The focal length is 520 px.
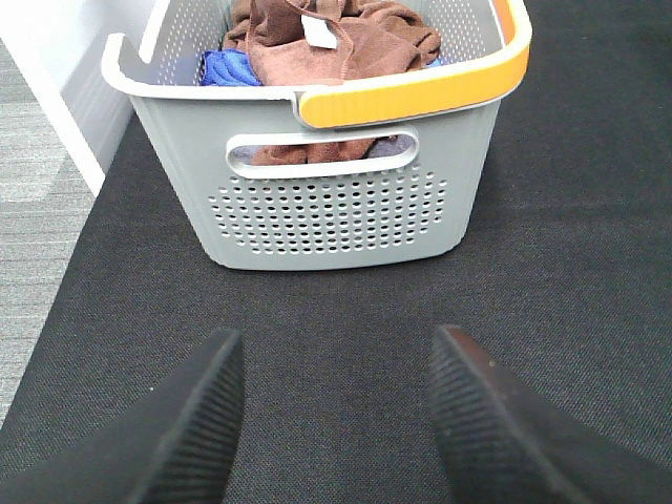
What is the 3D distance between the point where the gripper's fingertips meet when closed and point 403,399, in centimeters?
26.5

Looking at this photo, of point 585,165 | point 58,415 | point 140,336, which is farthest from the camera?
point 585,165

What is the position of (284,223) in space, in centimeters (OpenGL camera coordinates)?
(-3.7, 0.4, -38.3)

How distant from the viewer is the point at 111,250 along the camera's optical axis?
1.540ft

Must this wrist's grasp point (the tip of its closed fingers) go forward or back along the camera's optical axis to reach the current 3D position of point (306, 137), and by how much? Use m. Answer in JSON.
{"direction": "forward", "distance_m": 0.189}

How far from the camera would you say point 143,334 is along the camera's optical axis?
411 mm

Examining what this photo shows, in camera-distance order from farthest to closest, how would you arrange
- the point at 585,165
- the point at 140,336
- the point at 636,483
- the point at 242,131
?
the point at 585,165 > the point at 140,336 > the point at 242,131 > the point at 636,483

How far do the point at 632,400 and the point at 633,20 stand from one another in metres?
0.522

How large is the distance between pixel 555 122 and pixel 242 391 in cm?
51.8

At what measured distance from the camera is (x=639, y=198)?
47.1cm

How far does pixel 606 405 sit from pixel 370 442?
0.163 m

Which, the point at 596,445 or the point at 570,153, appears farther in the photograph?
the point at 570,153

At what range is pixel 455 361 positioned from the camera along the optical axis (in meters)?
0.100

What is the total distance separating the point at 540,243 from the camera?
44.7 cm

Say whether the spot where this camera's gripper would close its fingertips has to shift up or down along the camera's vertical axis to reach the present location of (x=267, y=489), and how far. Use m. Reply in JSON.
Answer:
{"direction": "down", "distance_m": 0.135}

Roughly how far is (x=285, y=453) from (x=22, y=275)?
128.4cm

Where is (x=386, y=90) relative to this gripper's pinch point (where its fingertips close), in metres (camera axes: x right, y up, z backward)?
(0.029, 0.107, -0.164)

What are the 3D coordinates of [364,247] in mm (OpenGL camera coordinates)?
(24, -15, -410)

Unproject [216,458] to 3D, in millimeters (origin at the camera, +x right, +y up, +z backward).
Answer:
(-22, -43, -98)

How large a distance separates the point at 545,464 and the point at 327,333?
1.119 feet

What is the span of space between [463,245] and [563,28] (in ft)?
1.262

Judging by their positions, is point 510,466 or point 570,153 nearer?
point 510,466

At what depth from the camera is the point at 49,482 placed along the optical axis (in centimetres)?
6.2

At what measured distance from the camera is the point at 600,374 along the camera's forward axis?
37.0cm

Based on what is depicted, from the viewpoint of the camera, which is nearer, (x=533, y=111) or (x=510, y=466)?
(x=510, y=466)

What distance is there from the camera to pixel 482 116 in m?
0.324

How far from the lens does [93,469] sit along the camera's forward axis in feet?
0.215
